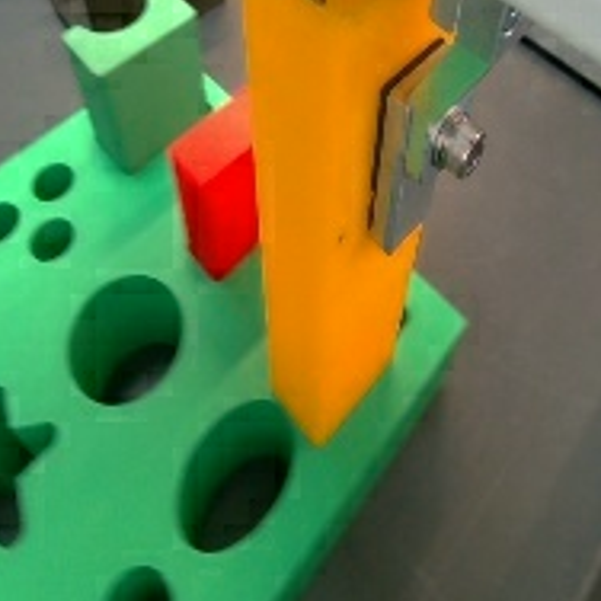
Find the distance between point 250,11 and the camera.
0.109 metres.

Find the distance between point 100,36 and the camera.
0.249 metres.

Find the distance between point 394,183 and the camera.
0.123 metres.

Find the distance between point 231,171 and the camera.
0.214 metres.

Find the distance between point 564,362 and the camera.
0.287 metres.

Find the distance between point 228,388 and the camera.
0.224 metres.

